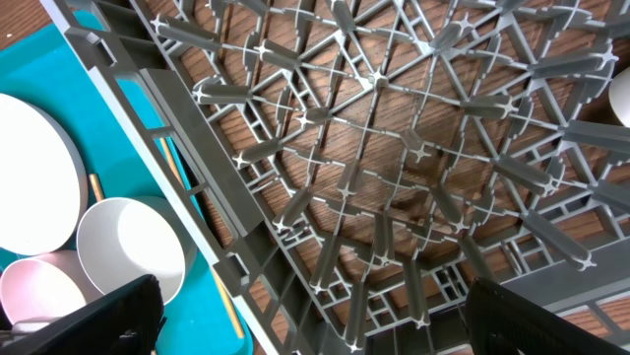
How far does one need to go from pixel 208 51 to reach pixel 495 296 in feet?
0.937

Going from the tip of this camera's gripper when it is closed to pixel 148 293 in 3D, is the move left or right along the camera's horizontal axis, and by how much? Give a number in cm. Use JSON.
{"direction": "left", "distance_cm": 4.5}

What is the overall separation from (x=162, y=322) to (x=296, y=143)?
273 mm

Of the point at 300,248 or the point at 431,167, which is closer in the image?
the point at 431,167

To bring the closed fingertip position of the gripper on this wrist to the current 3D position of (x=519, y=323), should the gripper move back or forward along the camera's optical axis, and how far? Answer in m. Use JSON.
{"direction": "back", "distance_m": 0.024}

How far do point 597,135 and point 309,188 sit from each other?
21.0cm

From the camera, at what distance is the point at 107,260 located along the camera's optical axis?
1.119 feet

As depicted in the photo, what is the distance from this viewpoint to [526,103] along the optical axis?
0.237m

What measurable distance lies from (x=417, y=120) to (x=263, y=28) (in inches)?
6.11

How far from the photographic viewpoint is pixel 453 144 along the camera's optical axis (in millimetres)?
266

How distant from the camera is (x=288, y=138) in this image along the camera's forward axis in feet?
0.944

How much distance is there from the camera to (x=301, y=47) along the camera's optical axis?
271 millimetres

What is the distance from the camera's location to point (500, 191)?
0.266 metres

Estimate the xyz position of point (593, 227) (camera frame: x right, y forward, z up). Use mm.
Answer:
(236, 265, -43)

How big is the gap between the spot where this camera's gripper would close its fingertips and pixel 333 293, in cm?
23.5

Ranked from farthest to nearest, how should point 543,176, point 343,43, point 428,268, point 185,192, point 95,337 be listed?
1. point 428,268
2. point 343,43
3. point 185,192
4. point 543,176
5. point 95,337

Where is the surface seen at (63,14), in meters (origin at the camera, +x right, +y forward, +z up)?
(-0.168, 0.213, 0.109)

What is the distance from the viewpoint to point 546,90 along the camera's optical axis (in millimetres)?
238

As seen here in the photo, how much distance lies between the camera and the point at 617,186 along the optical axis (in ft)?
0.757

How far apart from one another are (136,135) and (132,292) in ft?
0.559

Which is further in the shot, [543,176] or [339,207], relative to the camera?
[339,207]

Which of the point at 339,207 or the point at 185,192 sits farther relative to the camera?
the point at 339,207

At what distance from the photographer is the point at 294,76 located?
0.279 m

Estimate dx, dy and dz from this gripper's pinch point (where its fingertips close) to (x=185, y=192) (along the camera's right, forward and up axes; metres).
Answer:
(-0.093, 0.139, 0.023)

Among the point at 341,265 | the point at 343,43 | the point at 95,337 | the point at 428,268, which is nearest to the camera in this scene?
the point at 95,337

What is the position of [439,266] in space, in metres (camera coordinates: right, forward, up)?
(0.114, 0.285, -0.081)

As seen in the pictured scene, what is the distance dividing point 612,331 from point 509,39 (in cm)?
21.3
